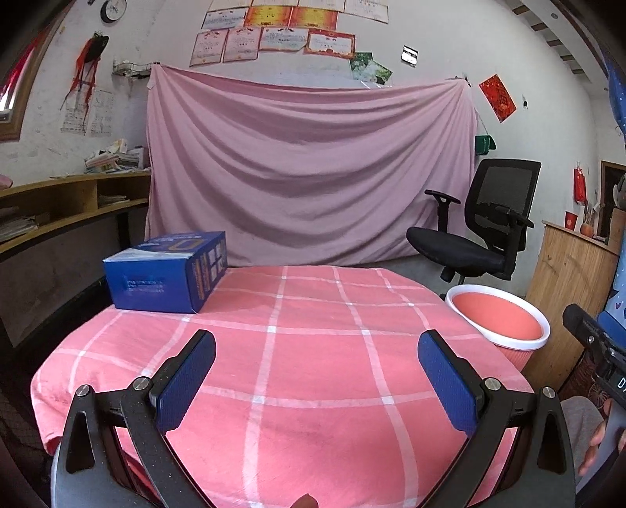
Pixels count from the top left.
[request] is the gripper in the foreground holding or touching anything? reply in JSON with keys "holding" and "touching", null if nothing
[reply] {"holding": null, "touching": null}
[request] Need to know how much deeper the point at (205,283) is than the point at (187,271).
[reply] 2.3 in
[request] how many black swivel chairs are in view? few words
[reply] just one
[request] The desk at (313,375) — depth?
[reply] 7.8 in
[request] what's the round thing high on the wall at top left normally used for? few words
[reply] telling the time
